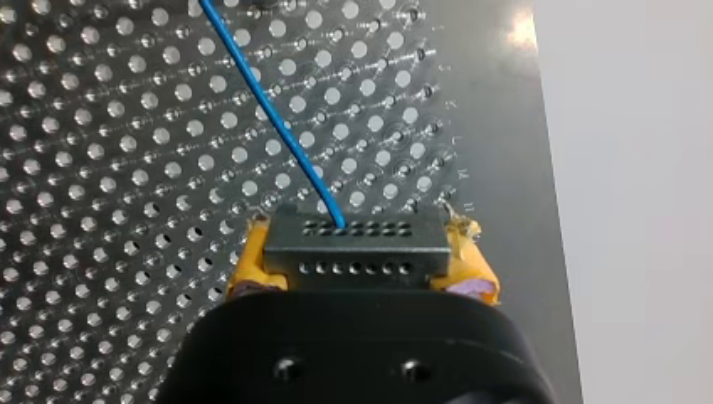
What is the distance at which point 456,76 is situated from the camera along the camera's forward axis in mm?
302

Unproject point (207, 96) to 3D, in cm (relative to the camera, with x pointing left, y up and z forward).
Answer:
(8.5, 6.7, 28.6)

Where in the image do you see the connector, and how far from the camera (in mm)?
(353, 244), 118 mm

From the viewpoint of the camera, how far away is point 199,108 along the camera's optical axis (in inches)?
11.34

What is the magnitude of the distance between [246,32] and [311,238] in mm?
197

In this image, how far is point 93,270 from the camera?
317 millimetres

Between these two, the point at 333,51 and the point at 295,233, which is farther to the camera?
the point at 333,51

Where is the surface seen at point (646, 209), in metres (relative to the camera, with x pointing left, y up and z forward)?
(-0.189, 0.004, 0.335)

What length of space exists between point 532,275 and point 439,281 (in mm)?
238

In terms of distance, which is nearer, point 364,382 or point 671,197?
point 364,382

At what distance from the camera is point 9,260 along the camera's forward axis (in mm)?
313

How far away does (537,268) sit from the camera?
333mm

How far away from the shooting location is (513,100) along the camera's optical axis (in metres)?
0.30

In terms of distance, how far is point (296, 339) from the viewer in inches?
3.14

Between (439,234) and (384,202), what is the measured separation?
20.4 centimetres

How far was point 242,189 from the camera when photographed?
0.30m

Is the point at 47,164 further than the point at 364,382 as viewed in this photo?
Yes

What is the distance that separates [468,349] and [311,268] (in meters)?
0.05

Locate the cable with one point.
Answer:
[271, 108]
